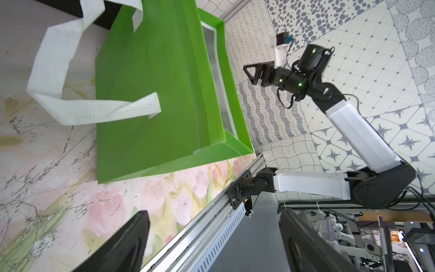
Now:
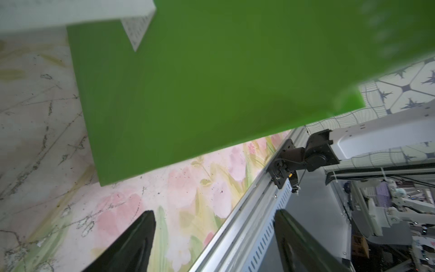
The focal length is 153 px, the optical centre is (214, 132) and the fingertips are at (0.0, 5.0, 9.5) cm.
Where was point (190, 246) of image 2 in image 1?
[153, 242]
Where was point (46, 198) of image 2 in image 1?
[59, 186]
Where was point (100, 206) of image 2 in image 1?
[93, 198]
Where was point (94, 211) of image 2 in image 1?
[88, 202]
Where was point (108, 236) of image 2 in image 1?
[94, 221]
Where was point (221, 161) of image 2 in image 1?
[187, 179]
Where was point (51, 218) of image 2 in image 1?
[59, 201]
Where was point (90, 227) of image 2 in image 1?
[83, 212]
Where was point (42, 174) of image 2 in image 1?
[60, 169]
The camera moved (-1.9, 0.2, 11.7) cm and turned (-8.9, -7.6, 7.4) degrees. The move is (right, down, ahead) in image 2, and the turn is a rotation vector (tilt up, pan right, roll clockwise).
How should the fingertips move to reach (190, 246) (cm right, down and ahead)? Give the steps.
Match in image 1: (153, 242)
Lens distortion: small
With the camera's turn undone = (153, 242) rotated by (8.9, 7.6, -7.4) degrees = (191, 211)
Shift in y = 211 - 246 = -35 px
Pixels from centre = 211 - 132 = 79 px
Depth = (focal length * move down - pixels from centre * move ahead) / shift = (153 * 0.2 - 79 * 11.7) / (-35) = (30.6 - 924.3) / (-35) = -893.7 / (-35) = 25.5 cm
Right of the camera: about -4.1 cm
Down from the camera: about 17.8 cm
From the fingertips = (right, down, depth) - fingertips = (-4.1, 17.8, 25.5) - (0.0, 5.0, 9.5) = (-4.1, 12.8, 16.0) cm
If I closed now, would that point be between the fingertips? no
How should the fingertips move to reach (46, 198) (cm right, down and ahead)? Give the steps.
Match in image 1: (59, 186)
Lens distortion: small
With the camera's turn undone = (59, 186) rotated by (8.9, 7.6, -7.4) degrees = (106, 171)
Shift in x = 106 - 46 = 60 px
Pixels from centre = 106 - 214 = -108 px
Depth = (focal length * move right - pixels from centre * move ahead) / shift = (153 * (-1.9) - (-108) * 11.7) / 60 = (-290.7 - (-1263.6)) / 60 = 972.9 / 60 = 16.2 cm
Right of the camera: about -17.9 cm
Down from the camera: about 6.5 cm
From the fingertips = (right, down, depth) - fingertips = (-17.9, 6.5, 16.2) - (0.0, 5.0, 9.5) = (-17.9, 1.5, 6.7) cm
If I closed now, would that point be between the fingertips? no
